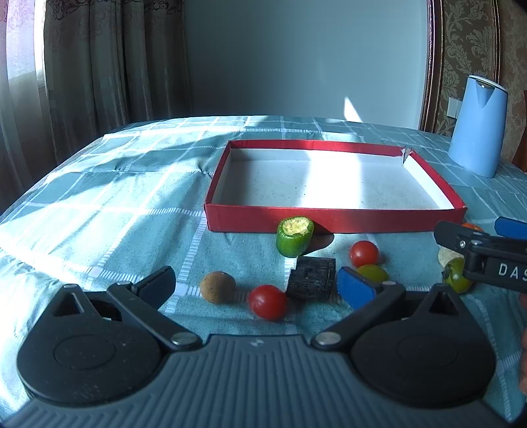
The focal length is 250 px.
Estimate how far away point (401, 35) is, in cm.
76.4
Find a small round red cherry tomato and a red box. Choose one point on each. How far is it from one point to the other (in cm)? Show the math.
Small round red cherry tomato: at (267, 301), depth ≈ 16.1 cm
Red box: at (350, 188), depth ≈ 32.4 cm
Offset across the image ≈ 15.4 cm
Depth offset = 32.4 - 16.1 = 16.3 cm
Straight-line distance = sqrt(offset across the image^2 + depth offset^2) = sqrt(15.4^2 + 16.3^2) = 22.4 cm
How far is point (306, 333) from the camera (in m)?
0.155
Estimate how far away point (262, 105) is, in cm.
120.6
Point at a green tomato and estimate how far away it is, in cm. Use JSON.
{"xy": [453, 274], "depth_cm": 16.5}
